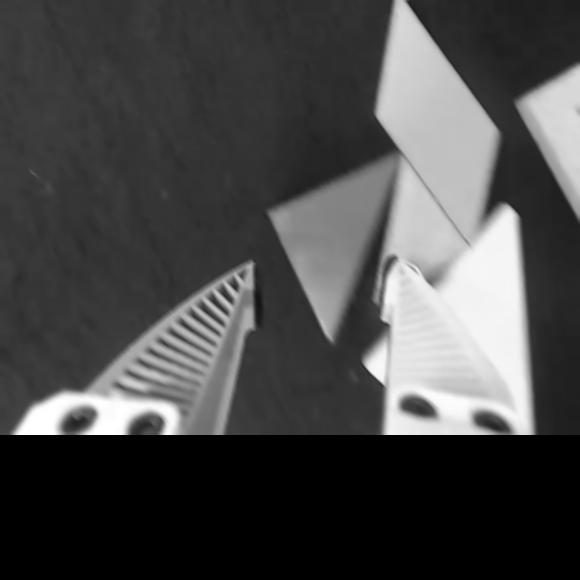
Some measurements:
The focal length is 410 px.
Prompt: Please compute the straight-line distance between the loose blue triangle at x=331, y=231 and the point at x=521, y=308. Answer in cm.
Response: 6.1 cm

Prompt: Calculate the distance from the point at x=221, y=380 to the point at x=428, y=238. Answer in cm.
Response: 7.7 cm

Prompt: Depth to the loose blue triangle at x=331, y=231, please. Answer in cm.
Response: 12.9 cm

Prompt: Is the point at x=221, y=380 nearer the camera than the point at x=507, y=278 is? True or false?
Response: true

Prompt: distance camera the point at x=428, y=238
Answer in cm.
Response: 13.1 cm

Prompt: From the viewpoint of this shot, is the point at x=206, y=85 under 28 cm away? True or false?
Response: true

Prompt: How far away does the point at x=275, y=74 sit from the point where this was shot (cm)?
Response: 13.5 cm

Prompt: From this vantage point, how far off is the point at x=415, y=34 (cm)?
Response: 12.5 cm

